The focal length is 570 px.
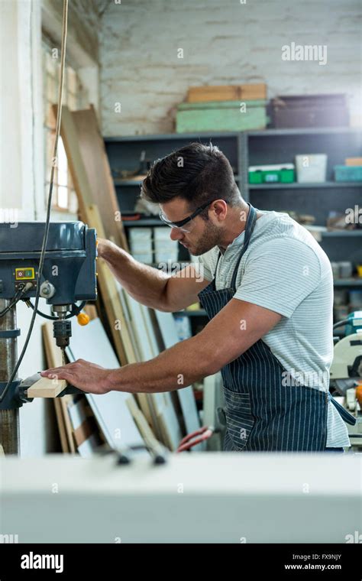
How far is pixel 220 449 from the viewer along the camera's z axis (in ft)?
12.3

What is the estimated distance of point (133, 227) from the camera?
459 centimetres

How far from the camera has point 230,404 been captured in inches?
65.1

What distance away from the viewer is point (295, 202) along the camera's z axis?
4711 millimetres

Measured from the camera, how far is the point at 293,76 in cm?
463

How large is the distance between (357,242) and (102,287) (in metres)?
2.30

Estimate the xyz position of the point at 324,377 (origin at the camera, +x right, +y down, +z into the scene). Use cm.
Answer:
(39, 24, 156)

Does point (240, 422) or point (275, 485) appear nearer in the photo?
point (275, 485)

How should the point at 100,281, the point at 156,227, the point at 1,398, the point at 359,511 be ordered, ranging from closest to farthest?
the point at 359,511, the point at 1,398, the point at 100,281, the point at 156,227

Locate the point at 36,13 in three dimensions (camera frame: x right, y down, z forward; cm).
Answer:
(-74, -141, 291)

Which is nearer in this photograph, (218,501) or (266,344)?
(218,501)

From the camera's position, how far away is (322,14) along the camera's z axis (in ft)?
15.1

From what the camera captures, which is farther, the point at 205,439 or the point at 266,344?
the point at 205,439

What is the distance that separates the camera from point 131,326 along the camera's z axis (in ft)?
12.0

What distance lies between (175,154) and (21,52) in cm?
153

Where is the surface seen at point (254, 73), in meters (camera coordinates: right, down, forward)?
(0.60, -1.76, 4.64)

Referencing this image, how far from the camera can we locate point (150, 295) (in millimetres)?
2041

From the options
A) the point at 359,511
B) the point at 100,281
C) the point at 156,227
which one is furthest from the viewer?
the point at 156,227

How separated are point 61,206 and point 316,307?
270cm

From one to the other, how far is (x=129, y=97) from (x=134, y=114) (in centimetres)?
14

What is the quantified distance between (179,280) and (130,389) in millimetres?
723

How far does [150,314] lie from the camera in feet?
13.8

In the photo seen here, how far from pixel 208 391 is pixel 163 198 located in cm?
254
